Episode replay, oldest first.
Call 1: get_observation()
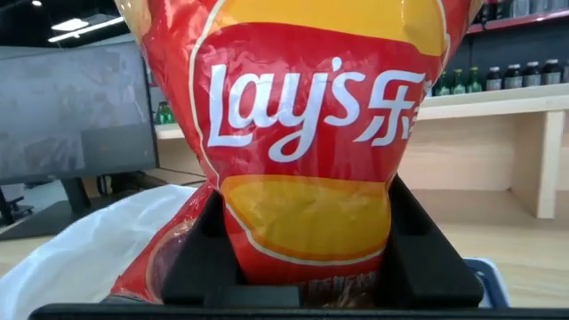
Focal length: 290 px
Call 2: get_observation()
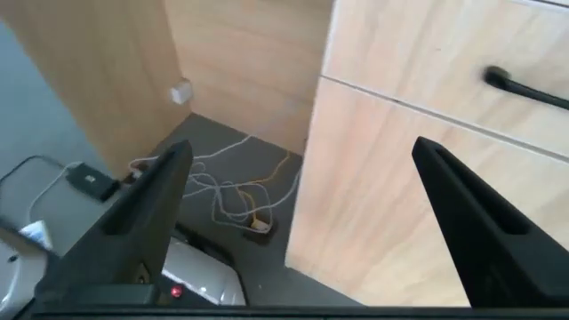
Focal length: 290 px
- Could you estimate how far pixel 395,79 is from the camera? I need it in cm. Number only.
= 32.0
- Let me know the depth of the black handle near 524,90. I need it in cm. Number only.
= 25.9
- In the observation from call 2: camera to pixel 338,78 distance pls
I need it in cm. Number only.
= 35.1
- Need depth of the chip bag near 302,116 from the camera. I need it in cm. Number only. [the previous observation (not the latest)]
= 6.4
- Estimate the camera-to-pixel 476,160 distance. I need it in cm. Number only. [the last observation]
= 34.3
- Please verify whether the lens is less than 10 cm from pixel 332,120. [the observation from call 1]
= Yes.
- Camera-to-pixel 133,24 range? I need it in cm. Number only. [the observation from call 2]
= 92.9
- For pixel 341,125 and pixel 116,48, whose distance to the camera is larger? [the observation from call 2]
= pixel 116,48
